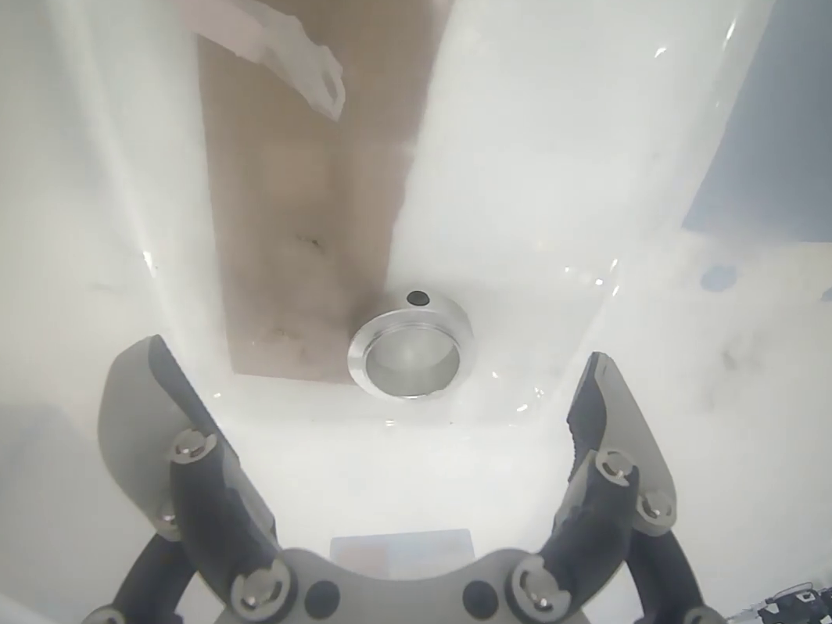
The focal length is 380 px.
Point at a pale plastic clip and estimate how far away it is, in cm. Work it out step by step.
Position in the image: (288, 61)
Endpoints: (235, 55), (267, 5)
Span in the image = sqrt((267 - 235)^2 + (55 - 5)^2) = 59 px
Physical span ≈ 1.4 cm
Depth = focal length * physical span / span in the image = 380 * 1.4 / 59 = 9.0 cm
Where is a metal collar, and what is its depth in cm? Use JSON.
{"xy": [408, 354], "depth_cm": 16.1}
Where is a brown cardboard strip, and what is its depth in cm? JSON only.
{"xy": [296, 185], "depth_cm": 11.5}
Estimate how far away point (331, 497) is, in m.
0.238
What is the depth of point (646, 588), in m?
0.072
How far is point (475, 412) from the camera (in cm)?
19.0
